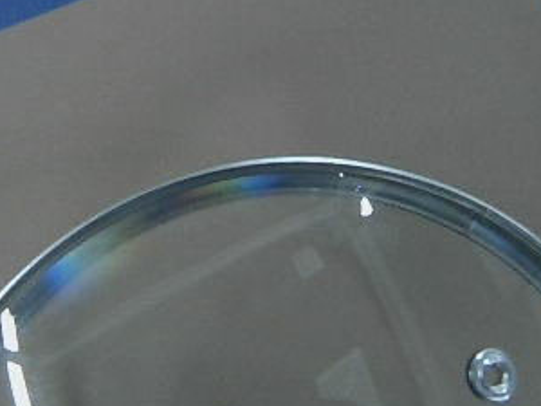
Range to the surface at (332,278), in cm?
around 23.4 cm
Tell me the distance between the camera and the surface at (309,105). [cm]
around 24.9 cm
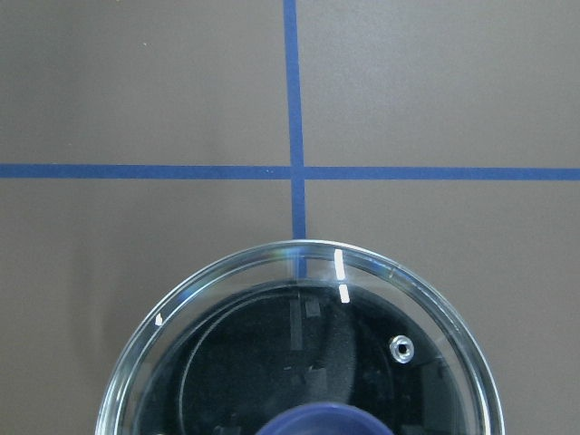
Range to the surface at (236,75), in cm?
around 31.8 cm
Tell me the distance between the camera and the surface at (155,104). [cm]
around 30.8 cm
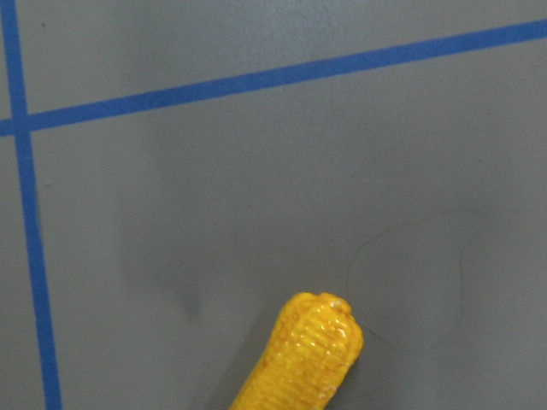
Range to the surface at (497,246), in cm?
around 21.0 cm
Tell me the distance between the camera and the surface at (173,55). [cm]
around 22.5 cm
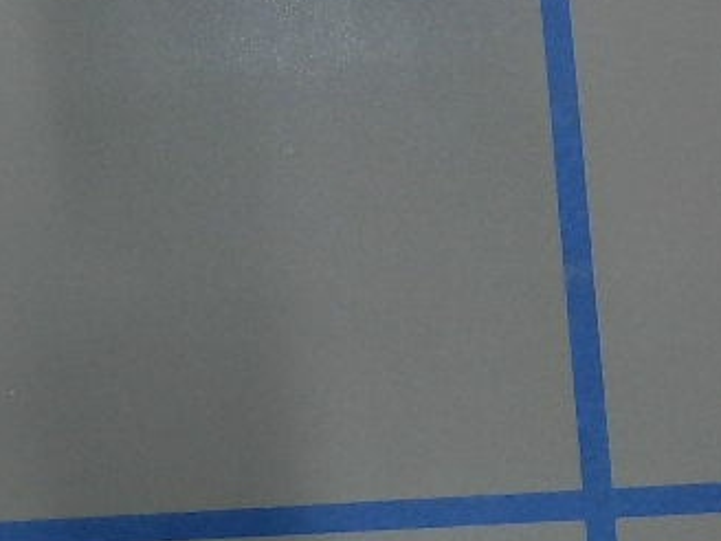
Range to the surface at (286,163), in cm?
around 36.0 cm
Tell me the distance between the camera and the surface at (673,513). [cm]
around 35.5 cm
